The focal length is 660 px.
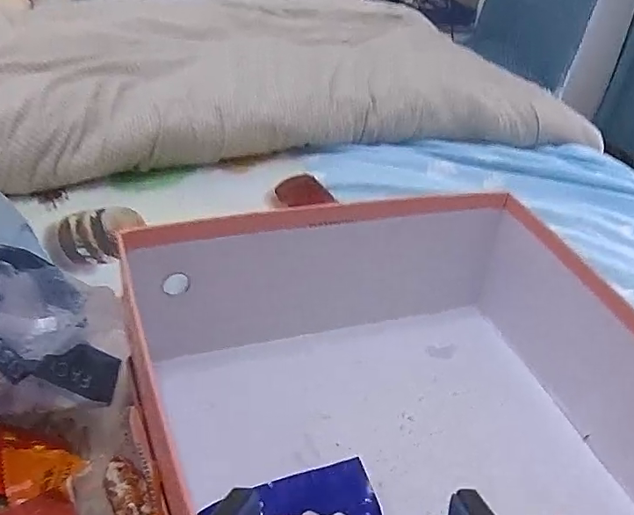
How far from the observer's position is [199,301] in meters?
0.464

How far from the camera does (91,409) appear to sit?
0.382 m

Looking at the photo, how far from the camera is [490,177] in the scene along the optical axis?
785 millimetres

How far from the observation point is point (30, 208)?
62.2 cm

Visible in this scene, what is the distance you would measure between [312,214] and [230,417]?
15.1 centimetres

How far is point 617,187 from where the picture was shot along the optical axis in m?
0.823

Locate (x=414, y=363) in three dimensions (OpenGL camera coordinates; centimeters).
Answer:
(7.7, -8.3, -51.0)

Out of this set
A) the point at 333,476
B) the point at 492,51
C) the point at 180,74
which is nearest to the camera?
the point at 333,476

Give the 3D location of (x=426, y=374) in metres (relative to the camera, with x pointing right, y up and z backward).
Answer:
(0.084, -0.090, -0.499)

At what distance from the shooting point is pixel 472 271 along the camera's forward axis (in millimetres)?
546

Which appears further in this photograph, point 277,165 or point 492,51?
point 492,51

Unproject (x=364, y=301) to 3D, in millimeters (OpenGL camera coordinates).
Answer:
(38, -34, -522)

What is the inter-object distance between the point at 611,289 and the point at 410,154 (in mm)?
408

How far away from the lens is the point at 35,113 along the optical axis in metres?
0.633

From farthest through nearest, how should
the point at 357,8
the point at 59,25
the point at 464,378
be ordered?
the point at 357,8, the point at 59,25, the point at 464,378

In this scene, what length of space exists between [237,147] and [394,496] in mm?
442

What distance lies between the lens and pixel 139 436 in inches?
14.56

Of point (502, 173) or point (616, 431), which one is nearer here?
point (616, 431)

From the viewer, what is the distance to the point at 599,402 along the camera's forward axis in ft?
1.436

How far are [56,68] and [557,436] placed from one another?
2.164 feet

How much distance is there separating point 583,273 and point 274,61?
1.718ft

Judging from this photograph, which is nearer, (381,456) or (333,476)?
(333,476)

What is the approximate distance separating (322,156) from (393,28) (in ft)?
1.369
